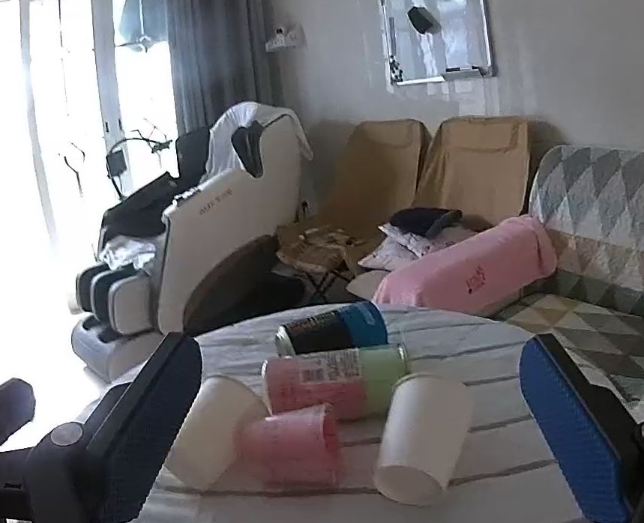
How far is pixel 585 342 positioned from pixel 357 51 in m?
1.737

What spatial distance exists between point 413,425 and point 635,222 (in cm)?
109.8

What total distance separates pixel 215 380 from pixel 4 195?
263.0 centimetres

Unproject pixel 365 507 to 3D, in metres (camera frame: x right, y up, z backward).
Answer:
(0.028, -0.180, -0.302)

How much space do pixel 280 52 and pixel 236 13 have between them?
1.268ft

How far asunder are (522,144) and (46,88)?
8.413ft

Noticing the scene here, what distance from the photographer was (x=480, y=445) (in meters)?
0.339

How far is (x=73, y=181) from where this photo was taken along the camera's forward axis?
2.491 metres

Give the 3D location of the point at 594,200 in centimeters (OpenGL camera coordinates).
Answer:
(78.0, 16.2, -115.3)

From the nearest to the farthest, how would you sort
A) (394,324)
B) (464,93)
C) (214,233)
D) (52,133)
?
(394,324) < (464,93) < (214,233) < (52,133)

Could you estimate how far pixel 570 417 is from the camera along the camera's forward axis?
8.2 centimetres

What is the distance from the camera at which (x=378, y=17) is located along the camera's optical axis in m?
1.922

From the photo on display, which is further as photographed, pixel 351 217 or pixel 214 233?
pixel 351 217

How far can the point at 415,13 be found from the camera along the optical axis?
1697 mm

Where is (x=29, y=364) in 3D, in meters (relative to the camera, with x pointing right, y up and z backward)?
(-1.533, -0.570, -2.033)

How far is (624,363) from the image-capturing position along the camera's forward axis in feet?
2.884

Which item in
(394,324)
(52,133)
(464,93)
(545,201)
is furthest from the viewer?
(52,133)

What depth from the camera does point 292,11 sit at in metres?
2.464

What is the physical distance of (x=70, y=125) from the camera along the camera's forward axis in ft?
7.895

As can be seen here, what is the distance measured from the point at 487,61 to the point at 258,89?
1.638 metres

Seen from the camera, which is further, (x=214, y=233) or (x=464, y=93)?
(x=214, y=233)

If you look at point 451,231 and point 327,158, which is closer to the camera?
point 451,231

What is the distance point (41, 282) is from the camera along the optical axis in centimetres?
246.5
